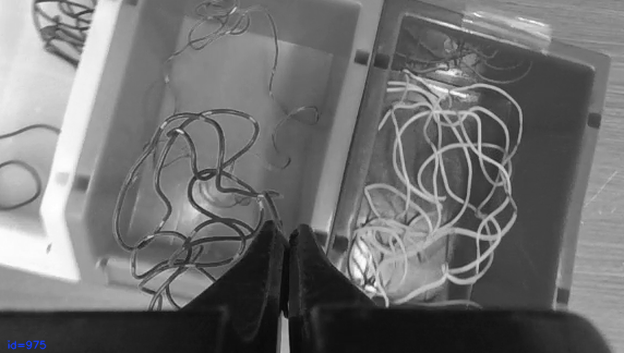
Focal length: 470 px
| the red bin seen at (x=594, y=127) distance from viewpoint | 23.8 centimeters |
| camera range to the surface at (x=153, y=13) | 23.4 centimeters |
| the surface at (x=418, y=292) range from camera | 28.7 centimeters |
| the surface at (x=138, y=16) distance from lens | 21.6 centimeters |
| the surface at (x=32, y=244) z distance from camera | 24.0 centimeters |
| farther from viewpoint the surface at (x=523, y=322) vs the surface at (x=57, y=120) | The surface at (x=57, y=120) |
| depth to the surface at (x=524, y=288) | 24.9 centimeters |
